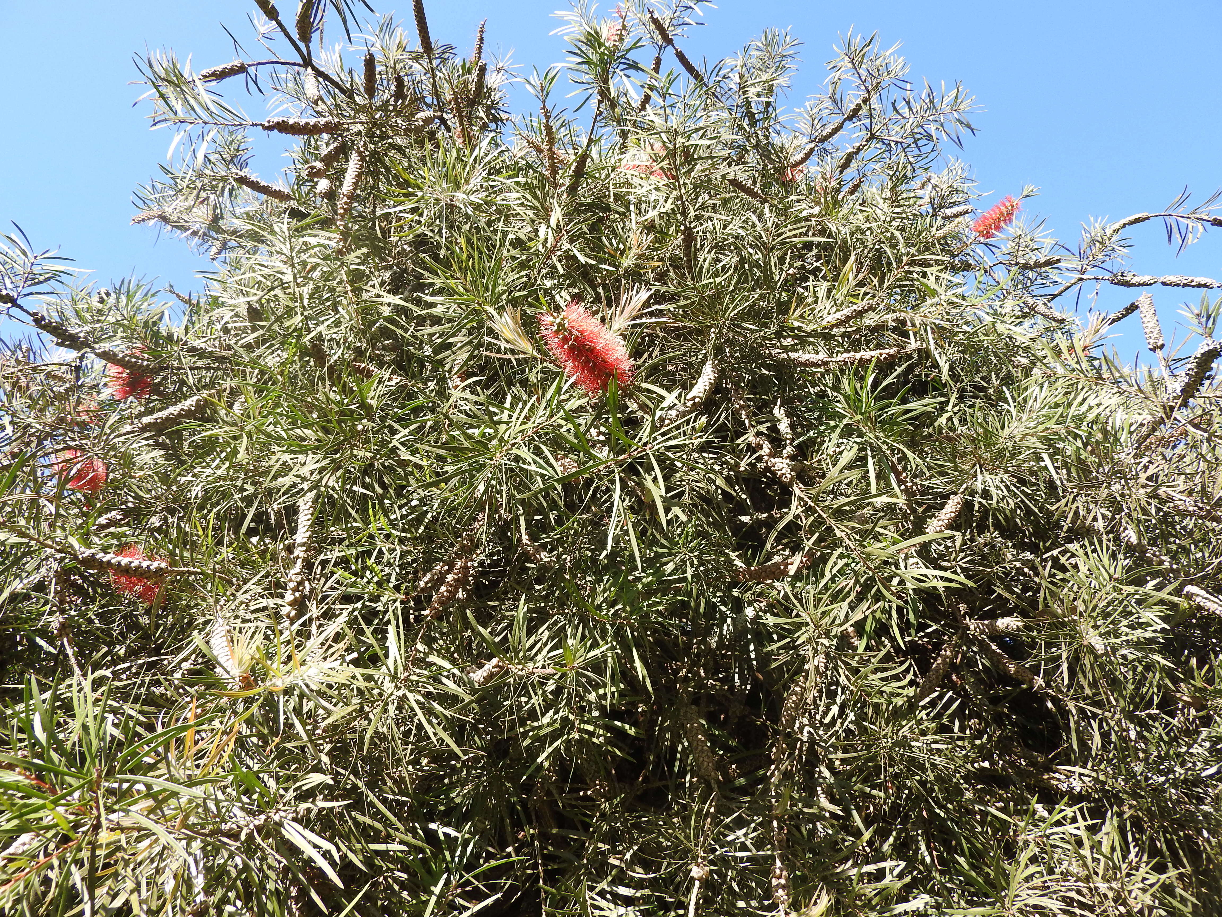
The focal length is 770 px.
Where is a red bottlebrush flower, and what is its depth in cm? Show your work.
Pixel: (587, 349)
Endpoints: (540, 316), (627, 385)
Size in the image = √((627 - 540)² + (385 - 316)²) = 111 px
Physical size ≈ 8.6 cm
Distance = focal length · physical size / size in the image = 770 · 8.6 / 111 = 59.7 cm
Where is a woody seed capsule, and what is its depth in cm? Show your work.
Pixel: (302, 126)
Endpoints: (258, 125), (342, 126)
Size in the image = √((342 - 258)² + (126 - 125)²) = 84 px
Physical size ≈ 8.4 cm
Distance = focal length · physical size / size in the image = 770 · 8.4 / 84 = 77.0 cm
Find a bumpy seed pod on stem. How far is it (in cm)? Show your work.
Pixel: (301, 553)
Endpoints: (290, 620), (309, 491)
Size in the image = √((309 - 290)² + (620 - 491)²) = 130 px
Physical size ≈ 10.5 cm
Distance = focal length · physical size / size in the image = 770 · 10.5 / 130 = 62.2 cm
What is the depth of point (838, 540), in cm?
64.2
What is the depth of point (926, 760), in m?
0.642
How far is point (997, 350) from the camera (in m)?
0.832
